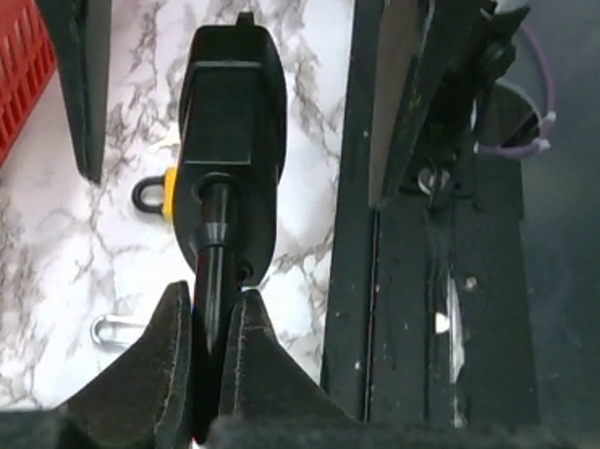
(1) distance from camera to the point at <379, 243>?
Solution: approx. 534 mm
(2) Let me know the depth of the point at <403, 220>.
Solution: approx. 548 mm
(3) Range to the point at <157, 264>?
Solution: approx. 495 mm
